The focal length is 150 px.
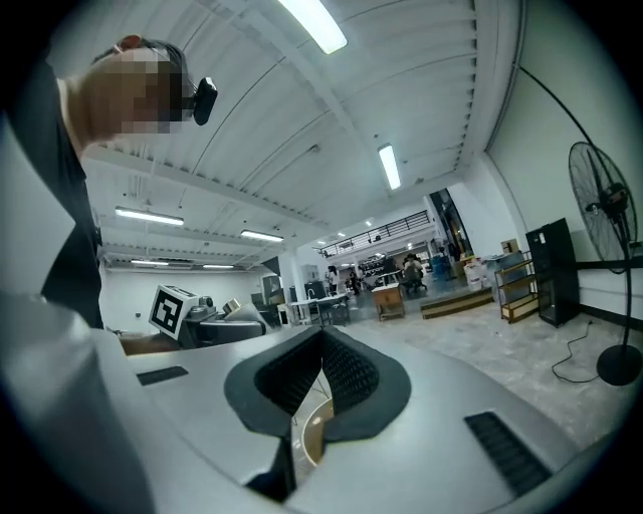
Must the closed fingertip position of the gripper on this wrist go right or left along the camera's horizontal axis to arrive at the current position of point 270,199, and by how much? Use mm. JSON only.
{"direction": "left", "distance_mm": 991}

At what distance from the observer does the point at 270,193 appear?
103.64 inches

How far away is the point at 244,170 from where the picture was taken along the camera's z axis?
6.345 feet

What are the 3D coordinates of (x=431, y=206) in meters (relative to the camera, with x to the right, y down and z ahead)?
(4.393, -1.823, 5.177)

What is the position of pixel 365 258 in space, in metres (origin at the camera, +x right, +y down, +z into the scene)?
(1.650, 0.256, 5.628)

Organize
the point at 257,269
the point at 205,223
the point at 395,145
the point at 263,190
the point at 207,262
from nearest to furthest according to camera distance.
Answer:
the point at 395,145 < the point at 263,190 < the point at 205,223 < the point at 207,262 < the point at 257,269

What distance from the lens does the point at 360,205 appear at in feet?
12.590

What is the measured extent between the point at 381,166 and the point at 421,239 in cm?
418.2

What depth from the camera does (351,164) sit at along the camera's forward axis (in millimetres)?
2304

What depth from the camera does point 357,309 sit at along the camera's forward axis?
414.0 centimetres

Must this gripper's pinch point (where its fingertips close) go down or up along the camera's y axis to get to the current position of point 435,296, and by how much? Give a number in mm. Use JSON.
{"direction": "down", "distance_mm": 1013}

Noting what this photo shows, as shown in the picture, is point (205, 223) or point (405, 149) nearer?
point (405, 149)

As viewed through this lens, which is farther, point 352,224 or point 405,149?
point 352,224

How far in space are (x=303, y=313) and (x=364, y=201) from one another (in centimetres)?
382.1

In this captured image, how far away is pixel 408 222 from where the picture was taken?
209.77 inches

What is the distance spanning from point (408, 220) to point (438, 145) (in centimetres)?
365.7

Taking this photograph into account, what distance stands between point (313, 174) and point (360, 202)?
1698 millimetres

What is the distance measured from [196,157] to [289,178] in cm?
142.5

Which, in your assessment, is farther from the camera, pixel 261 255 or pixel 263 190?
pixel 261 255

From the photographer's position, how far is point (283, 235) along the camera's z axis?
15.579 ft

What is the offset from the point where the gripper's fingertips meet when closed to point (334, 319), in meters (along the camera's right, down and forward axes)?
(0.378, 1.998, 4.226)

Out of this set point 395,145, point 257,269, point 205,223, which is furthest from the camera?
point 257,269

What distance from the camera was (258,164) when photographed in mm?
1904

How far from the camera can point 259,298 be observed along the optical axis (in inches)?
200.53

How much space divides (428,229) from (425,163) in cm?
357.4

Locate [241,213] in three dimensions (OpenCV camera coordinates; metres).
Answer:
(-1.735, -0.834, 3.017)

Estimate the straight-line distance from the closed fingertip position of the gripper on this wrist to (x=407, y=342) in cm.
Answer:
260.5
